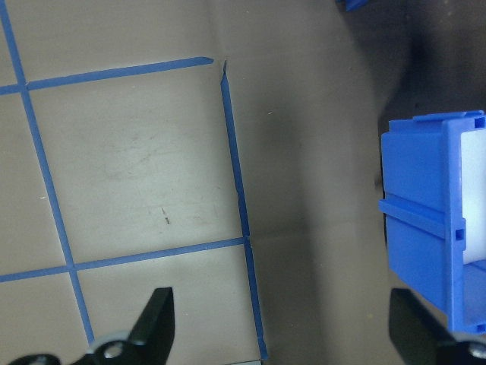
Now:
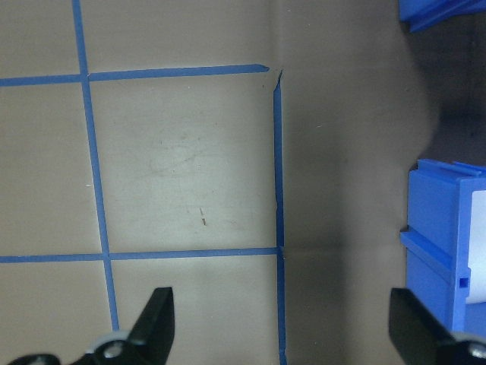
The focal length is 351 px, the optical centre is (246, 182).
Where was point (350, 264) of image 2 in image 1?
[316, 244]
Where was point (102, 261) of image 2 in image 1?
[67, 274]
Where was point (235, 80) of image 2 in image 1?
[180, 74]
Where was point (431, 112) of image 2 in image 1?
[376, 87]
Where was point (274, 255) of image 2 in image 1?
[241, 245]
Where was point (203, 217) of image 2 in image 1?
[165, 216]
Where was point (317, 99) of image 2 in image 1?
[264, 86]
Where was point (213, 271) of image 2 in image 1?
[182, 268]
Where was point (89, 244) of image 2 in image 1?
[52, 257]
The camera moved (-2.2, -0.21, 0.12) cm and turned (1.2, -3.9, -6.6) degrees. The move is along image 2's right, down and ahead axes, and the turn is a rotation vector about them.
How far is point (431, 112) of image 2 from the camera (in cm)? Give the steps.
Same point in image 1: (376, 87)
Lens distortion: small
With the camera's turn undone = (376, 87) rotated by (-1.2, 3.9, 6.6) degrees = (413, 109)
Parallax in x = 413 − 431 = -18 px
Pixels from centre = 413 − 246 = 167 px
Depth = (focal length × move right − pixels from centre × move ahead) / parallax = (351 × (-2.2) − 167 × 0.12) / (-18) = (-772.2 − 20.04) / (-18) = -792.24 / (-18) = 44.0 cm
